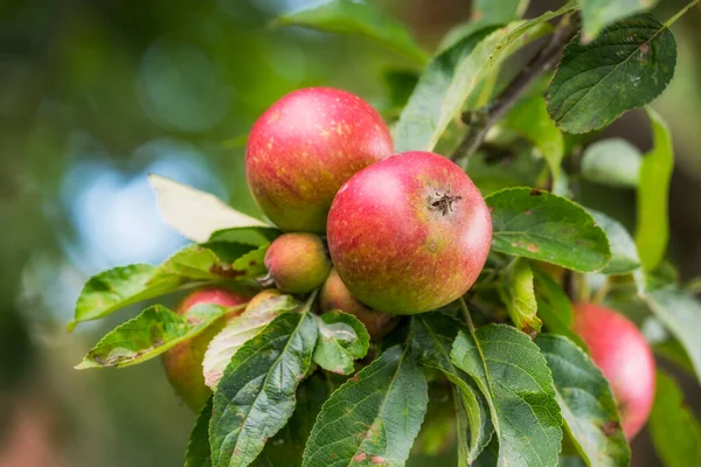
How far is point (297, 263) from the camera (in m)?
1.069
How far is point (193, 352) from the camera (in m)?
1.085
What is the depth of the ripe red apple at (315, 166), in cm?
106.9
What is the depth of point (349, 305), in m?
1.068
